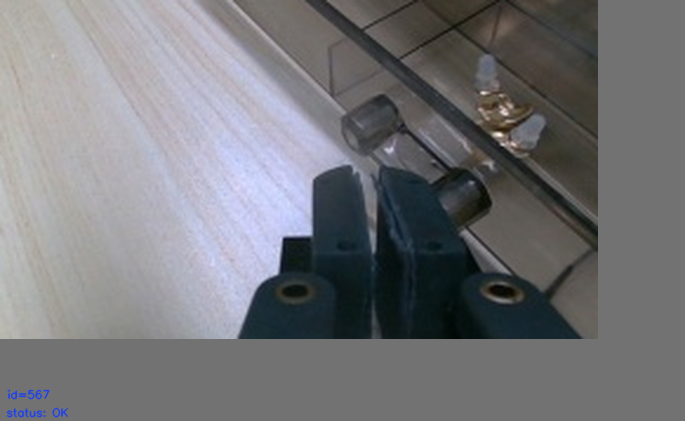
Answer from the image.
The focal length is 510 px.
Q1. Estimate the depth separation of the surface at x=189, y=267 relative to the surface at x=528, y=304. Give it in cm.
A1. 5.0 cm

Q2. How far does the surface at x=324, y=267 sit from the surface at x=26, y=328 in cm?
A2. 7.4 cm

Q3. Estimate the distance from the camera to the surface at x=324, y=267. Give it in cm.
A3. 7.3 cm

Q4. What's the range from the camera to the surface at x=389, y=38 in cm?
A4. 15.3 cm

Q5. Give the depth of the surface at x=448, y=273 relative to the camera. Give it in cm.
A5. 7.1 cm

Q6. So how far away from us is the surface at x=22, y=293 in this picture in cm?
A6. 11.5 cm

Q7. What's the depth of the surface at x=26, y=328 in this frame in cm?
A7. 11.0 cm

